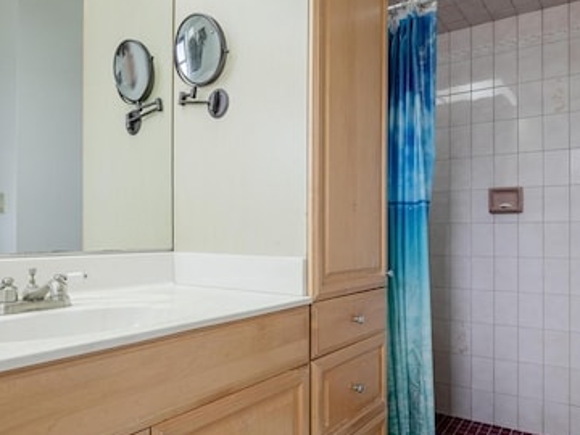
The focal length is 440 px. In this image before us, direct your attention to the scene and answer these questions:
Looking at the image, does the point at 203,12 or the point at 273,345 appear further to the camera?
the point at 203,12

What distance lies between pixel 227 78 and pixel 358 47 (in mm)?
427

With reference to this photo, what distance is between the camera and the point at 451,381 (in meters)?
2.34

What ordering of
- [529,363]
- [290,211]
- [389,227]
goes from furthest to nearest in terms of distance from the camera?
[529,363] → [389,227] → [290,211]

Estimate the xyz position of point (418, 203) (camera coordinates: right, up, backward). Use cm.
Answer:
(51, 5, -171)

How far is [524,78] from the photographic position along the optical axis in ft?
7.16

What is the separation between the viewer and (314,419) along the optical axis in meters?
1.19

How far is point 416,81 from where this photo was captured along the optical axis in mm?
1745

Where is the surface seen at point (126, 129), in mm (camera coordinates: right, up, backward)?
(-542, 294, -1602)

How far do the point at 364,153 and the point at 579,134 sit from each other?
1298 mm

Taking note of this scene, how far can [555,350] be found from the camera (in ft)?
6.71

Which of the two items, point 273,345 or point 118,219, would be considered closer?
point 273,345

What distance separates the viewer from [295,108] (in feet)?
4.14

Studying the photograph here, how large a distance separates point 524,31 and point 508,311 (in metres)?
1.46

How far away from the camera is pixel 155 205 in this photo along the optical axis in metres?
1.58

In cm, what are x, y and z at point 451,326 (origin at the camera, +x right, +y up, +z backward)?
(91, -61, -236)

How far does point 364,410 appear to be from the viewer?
4.65ft

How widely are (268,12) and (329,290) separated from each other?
2.74 feet

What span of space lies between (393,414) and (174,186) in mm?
1247

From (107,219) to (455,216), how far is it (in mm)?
1736

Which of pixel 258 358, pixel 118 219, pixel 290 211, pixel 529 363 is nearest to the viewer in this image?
pixel 258 358

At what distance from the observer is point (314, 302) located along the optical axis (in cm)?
122

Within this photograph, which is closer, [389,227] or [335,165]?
[335,165]
